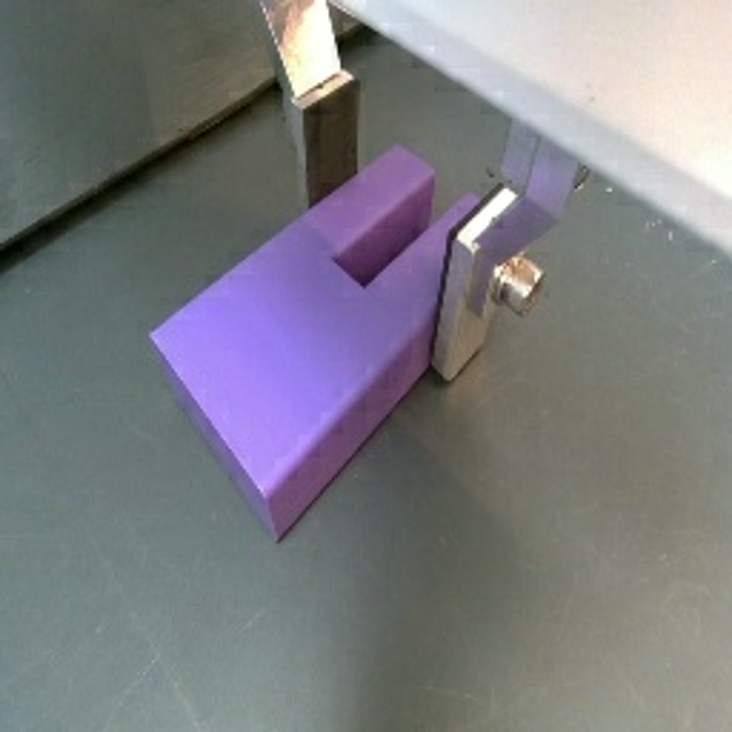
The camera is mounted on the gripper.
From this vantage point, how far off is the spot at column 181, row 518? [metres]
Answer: Its depth is about 0.117 metres.
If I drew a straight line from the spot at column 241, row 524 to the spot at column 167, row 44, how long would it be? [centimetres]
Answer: Roughly 16.6 centimetres.
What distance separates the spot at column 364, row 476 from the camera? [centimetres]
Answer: Approximately 12.2 centimetres.
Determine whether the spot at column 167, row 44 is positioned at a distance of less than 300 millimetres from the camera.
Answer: yep
